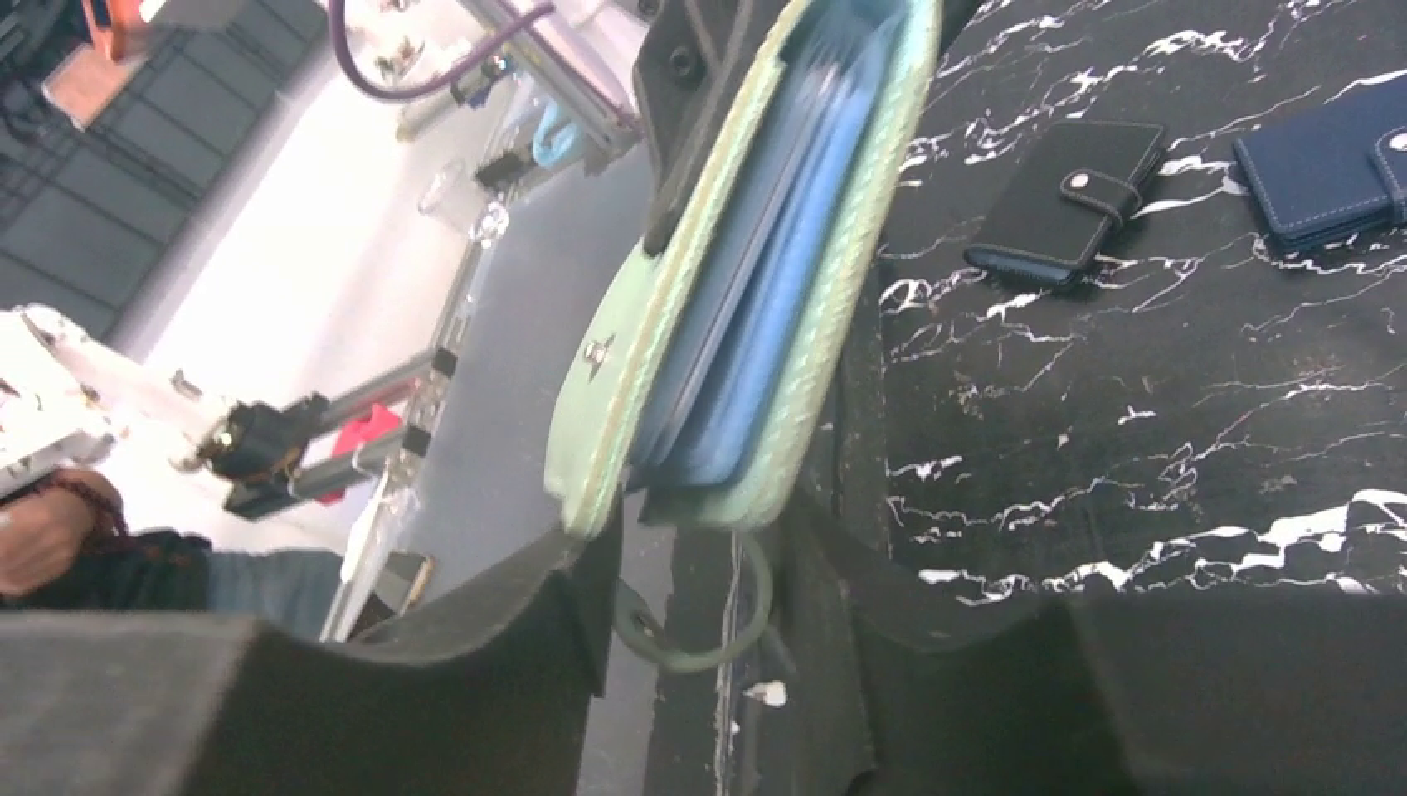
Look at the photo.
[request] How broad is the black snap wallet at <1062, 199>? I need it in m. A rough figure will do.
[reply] 0.11 m
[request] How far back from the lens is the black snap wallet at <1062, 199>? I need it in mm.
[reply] 417 mm
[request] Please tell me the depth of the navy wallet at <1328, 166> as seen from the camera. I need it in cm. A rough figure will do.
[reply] 33 cm
